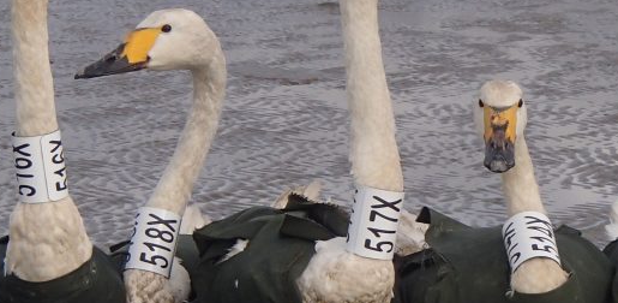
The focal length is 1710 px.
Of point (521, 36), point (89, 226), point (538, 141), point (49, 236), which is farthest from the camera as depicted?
point (521, 36)

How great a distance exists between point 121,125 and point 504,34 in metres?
3.70

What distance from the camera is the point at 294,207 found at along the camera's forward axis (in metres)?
5.51

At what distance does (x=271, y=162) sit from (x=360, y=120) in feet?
11.4

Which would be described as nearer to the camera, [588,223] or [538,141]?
[588,223]

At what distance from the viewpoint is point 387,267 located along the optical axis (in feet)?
16.8

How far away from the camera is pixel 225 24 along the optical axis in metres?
12.8

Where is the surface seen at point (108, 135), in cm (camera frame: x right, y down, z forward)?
(-112, -9, 960)

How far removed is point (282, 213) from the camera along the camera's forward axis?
17.9ft

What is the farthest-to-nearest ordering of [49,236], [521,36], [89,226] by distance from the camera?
1. [521,36]
2. [89,226]
3. [49,236]

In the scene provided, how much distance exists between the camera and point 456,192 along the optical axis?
8510mm

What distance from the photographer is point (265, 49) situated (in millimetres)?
11829

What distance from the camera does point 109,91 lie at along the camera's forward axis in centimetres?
1066

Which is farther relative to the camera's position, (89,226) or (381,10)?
(381,10)

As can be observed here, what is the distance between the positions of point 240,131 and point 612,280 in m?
4.39

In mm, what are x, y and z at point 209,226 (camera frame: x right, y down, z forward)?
(-321, 241, 5518)

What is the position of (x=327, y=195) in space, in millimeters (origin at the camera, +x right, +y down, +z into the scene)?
(88, 215, 8433)

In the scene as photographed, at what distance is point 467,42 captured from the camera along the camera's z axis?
39.7 feet

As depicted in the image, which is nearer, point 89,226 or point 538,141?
point 89,226

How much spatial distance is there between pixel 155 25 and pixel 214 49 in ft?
0.88

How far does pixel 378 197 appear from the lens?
208 inches

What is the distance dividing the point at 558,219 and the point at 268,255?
10.4 feet

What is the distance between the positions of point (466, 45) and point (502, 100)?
263 inches
